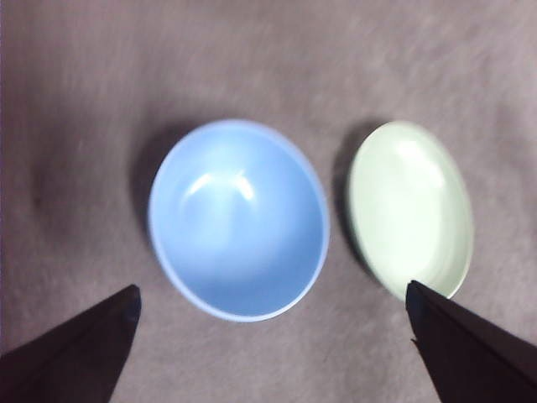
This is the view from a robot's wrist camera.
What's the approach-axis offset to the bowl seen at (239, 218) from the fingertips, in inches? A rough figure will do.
7in
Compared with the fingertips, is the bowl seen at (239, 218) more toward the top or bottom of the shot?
top
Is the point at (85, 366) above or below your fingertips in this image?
below
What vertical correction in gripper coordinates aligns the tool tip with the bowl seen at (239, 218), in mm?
52mm down
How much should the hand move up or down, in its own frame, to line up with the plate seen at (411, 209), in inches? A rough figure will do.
4in down
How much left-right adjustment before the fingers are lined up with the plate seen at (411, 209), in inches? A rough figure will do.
6in right
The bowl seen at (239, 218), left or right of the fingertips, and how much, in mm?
30mm left
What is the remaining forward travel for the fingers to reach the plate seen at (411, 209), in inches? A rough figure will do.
12in
